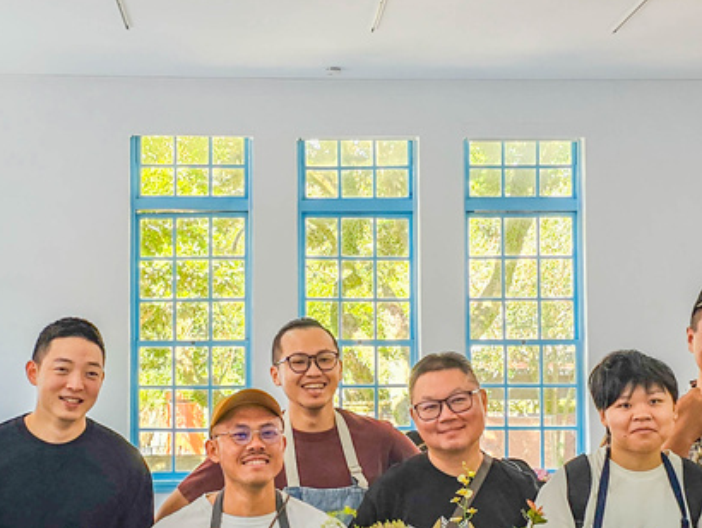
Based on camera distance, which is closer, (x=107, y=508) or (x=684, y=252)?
(x=107, y=508)

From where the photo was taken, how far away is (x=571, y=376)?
8.66 m

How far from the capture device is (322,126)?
331 inches

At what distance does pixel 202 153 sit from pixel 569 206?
244 centimetres

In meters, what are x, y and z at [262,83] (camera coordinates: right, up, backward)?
(-0.56, 1.15, -8.40)

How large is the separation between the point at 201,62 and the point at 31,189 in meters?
1.35

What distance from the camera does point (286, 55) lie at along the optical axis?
7813mm

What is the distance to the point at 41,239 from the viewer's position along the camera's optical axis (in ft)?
26.9

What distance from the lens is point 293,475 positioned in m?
4.05

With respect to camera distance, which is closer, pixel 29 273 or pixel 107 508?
pixel 107 508

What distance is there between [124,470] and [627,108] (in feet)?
19.0

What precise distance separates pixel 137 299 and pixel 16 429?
5.02 meters

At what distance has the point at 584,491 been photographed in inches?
107

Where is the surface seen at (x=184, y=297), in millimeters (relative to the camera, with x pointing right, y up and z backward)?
(-1087, -219, -8497)

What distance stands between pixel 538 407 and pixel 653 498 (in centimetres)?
601

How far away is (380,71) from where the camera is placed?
8.21 m

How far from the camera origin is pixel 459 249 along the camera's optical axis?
8.48 m

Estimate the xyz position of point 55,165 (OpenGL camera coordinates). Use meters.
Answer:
(-1.86, 0.62, -8.25)

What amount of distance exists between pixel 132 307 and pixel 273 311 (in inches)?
35.1

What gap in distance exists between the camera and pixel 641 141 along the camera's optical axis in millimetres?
8511
